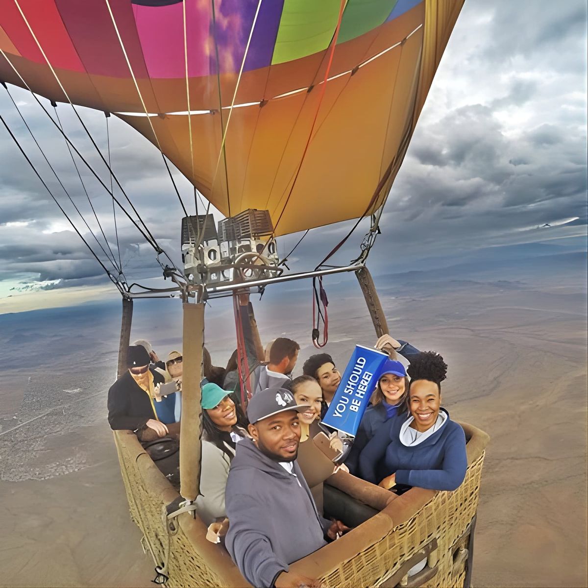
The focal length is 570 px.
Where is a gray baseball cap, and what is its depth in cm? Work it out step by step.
Position in the image: (271, 404)
Opposite edges: (247, 408), (308, 404)
Size in pixels = √((308 − 247)² + (408 − 404)²) = 61 px
Physical size ≈ 25.0 cm
Distance = focal length × physical size / size in pixels = 570 × 25.0 / 61 = 233.6 cm
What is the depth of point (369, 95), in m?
2.954
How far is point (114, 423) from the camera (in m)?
2.898
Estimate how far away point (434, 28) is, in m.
2.776
